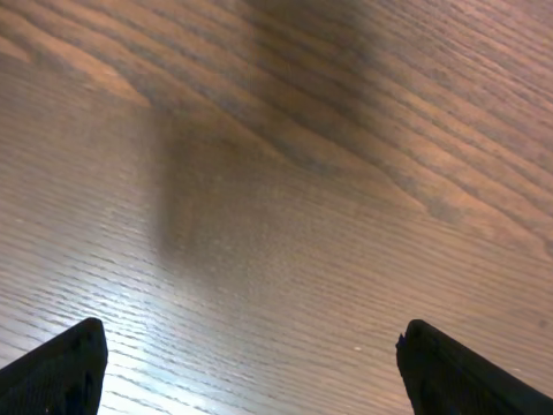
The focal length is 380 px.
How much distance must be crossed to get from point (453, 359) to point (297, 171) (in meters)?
0.138

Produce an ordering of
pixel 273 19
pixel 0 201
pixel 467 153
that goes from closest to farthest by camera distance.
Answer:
1. pixel 0 201
2. pixel 273 19
3. pixel 467 153

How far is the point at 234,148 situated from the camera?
0.195m

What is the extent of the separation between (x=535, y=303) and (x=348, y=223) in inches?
4.98

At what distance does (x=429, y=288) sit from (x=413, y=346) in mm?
137

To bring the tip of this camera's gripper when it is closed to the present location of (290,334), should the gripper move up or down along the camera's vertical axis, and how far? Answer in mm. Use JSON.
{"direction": "down", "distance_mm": 34}

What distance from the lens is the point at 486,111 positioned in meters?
0.227

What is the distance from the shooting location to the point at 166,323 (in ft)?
0.609

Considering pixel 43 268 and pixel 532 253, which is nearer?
pixel 43 268

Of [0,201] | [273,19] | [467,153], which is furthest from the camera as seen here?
[467,153]

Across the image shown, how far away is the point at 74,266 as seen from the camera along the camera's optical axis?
0.580ft

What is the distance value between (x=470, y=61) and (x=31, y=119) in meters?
0.243

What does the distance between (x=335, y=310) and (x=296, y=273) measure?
3.0 centimetres

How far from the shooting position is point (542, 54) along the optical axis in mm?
236

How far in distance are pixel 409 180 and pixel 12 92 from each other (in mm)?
212

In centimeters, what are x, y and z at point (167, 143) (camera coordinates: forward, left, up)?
(18.8, 5.6, 3.3)

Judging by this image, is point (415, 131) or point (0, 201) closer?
point (0, 201)

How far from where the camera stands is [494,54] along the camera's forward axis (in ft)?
0.753

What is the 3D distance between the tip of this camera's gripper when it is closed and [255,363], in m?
0.111

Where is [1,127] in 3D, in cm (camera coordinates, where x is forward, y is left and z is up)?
(17.1, 13.3, 3.9)

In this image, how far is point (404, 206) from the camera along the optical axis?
0.215 metres

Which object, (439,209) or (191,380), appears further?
(439,209)

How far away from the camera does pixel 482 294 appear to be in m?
0.224

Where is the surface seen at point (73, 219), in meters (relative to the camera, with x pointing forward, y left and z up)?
(0.177, 0.100, -0.006)

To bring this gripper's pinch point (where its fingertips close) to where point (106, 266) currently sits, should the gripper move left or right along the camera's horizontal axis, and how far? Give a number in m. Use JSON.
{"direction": "left", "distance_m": 0.077}

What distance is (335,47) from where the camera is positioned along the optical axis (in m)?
0.209

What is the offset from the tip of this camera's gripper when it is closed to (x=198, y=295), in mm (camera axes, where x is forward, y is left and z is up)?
(95, 32, -11)
